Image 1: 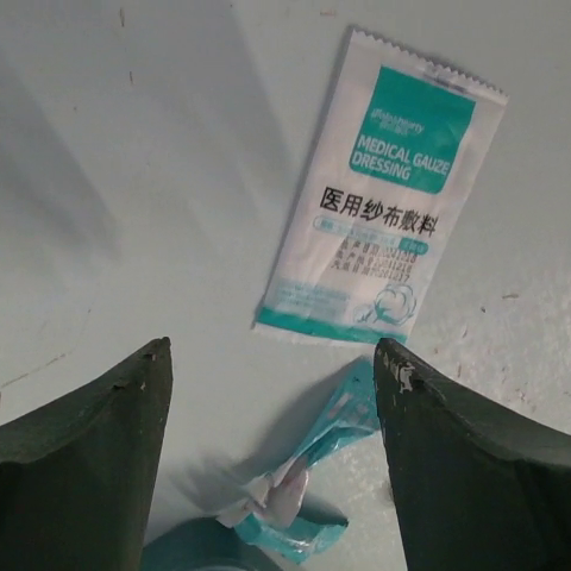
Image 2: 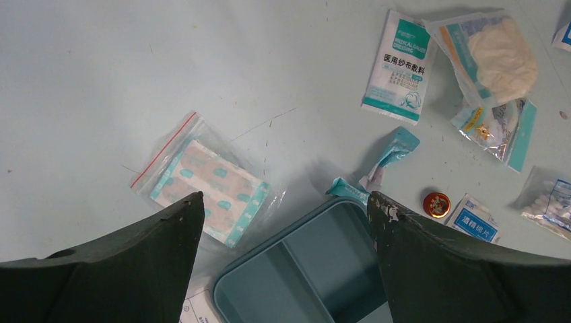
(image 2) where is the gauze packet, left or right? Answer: right
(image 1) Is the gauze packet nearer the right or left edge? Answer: right
